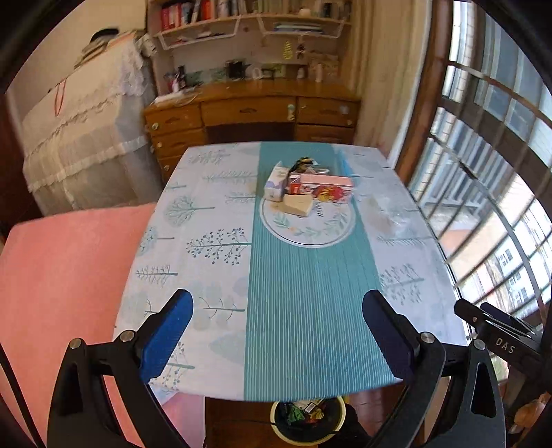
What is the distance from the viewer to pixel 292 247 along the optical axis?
38.0 centimetres

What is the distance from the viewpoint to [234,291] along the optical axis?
0.326 metres

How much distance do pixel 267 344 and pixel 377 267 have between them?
0.768 feet

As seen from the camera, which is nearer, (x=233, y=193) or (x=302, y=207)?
(x=302, y=207)

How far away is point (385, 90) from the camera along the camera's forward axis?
633 millimetres

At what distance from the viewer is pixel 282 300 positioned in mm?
318

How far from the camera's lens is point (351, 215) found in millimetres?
432

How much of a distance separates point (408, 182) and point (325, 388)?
3.533 ft

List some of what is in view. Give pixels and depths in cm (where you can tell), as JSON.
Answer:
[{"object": "white-blue pack", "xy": [276, 182], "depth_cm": 44.4}, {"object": "round placemat", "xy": [310, 231], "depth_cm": 40.5}, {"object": "pink chair", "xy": [62, 275]}, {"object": "pink-red carton", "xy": [324, 186], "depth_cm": 41.5}, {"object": "dark wrapper", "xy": [304, 163], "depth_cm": 43.3}, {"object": "yellow-rimmed bin", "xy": [306, 418]}]

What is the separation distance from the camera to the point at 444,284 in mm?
319

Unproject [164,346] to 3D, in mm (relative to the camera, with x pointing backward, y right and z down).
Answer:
(-74, -49, 50)

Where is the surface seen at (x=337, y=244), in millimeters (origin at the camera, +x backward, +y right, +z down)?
(-386, 117, 21)

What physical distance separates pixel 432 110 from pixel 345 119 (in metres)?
0.472

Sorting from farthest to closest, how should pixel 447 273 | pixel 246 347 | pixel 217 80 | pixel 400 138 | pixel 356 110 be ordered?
pixel 217 80 > pixel 356 110 > pixel 400 138 > pixel 447 273 > pixel 246 347

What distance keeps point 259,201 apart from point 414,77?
0.734m

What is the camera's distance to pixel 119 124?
0.802 m

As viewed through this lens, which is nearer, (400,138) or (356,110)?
(400,138)

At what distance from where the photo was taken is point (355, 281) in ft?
1.104
